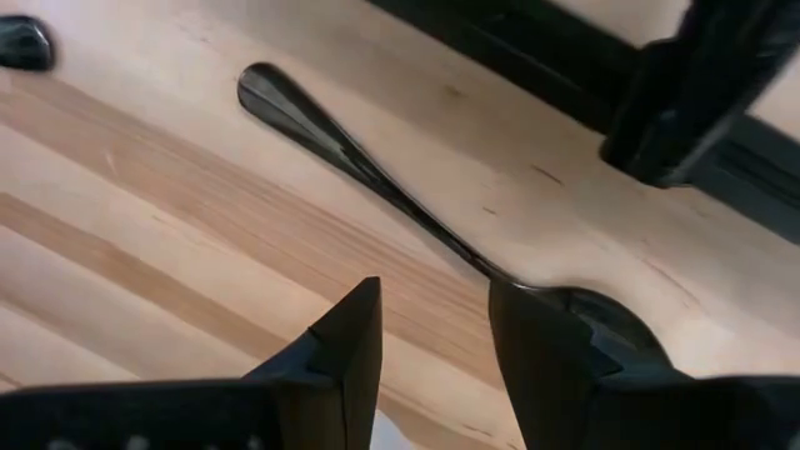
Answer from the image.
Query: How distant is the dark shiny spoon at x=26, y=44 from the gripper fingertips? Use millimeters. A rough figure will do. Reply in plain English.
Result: 161 mm from the fingertips.
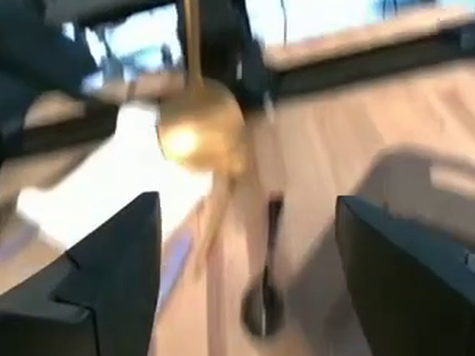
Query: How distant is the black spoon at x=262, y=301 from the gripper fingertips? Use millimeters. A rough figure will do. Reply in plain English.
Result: 350 mm from the fingertips.
